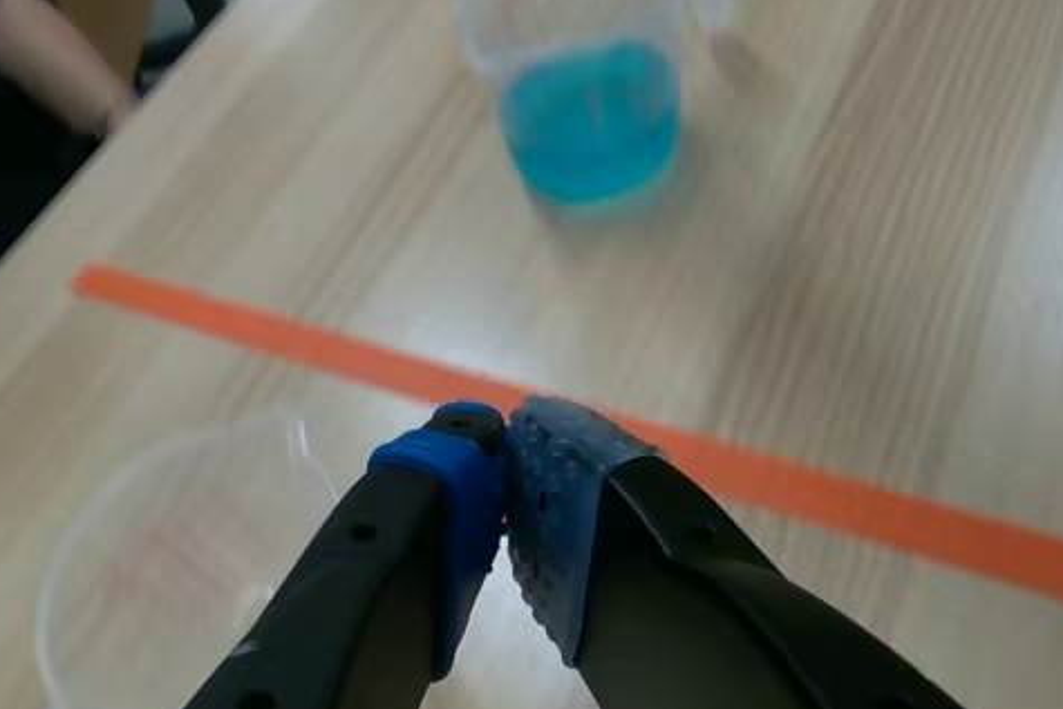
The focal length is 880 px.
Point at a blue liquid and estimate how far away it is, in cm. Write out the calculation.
Position in the image: (591, 117)
Opposite edges: (509, 144), (679, 104)
Span in the image = √((679 − 509)² + (144 − 104)²) = 175 px
True span ≈ 7.2 cm
Depth = focal length × true span / span in the image = 880 × 7.2 / 175 = 36.2 cm
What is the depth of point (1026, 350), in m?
0.295
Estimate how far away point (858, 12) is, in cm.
41.1
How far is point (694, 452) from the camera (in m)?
0.308
